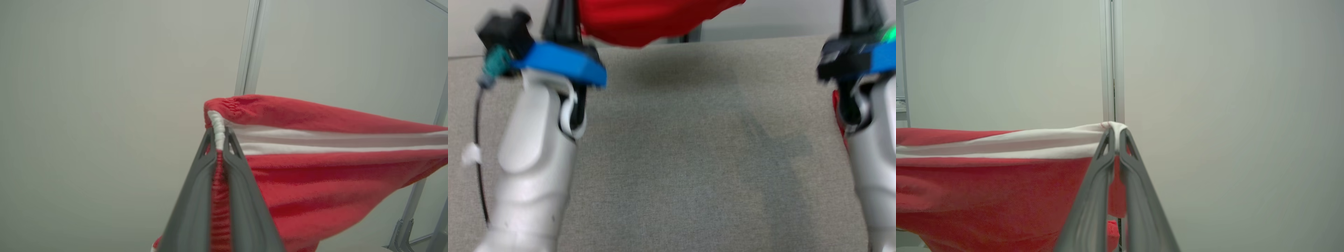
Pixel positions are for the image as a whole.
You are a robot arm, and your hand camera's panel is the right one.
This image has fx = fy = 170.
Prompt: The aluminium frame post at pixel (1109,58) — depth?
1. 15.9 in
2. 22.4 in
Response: 2.

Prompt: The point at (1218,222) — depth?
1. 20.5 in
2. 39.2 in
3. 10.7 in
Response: 1.

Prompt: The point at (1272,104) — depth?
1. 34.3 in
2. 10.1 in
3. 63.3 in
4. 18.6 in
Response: 4.

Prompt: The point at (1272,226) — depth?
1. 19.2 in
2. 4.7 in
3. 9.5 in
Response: 1.

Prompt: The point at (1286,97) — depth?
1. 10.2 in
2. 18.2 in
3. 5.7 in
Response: 2.

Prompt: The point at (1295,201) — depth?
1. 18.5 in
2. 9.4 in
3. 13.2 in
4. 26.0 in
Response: 1.

